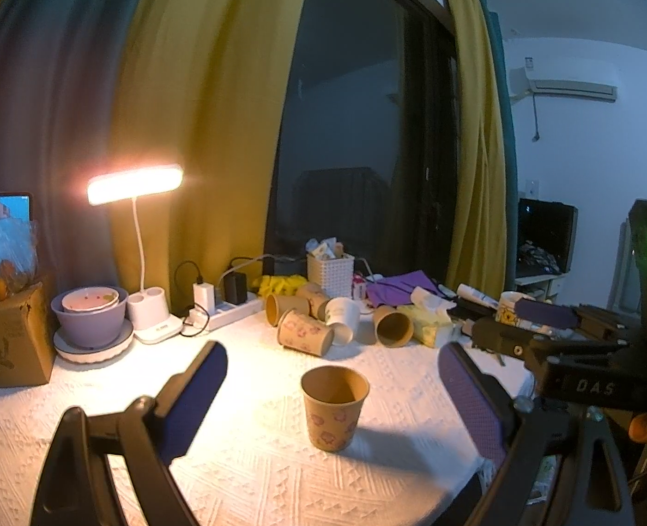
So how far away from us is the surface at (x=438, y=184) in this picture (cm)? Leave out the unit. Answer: 121
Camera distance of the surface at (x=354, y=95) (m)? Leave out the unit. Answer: 0.99
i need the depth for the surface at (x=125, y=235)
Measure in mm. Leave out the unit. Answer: 446
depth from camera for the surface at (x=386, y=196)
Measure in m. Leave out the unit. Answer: 1.23
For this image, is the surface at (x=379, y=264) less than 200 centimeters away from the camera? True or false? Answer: True
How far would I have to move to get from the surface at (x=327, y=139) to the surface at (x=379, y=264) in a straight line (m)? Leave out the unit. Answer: 0.62
